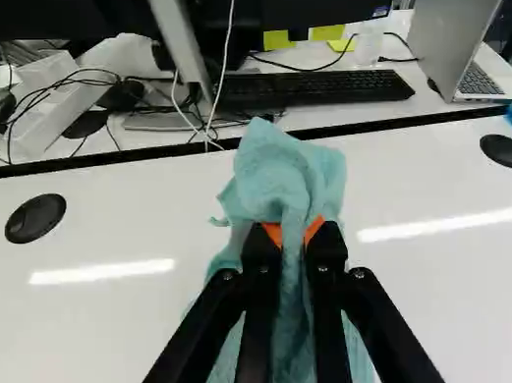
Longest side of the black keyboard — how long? Roughly 0.418 m.
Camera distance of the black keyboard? Roughly 0.516 m.
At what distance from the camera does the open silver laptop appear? Roughly 0.459 m.
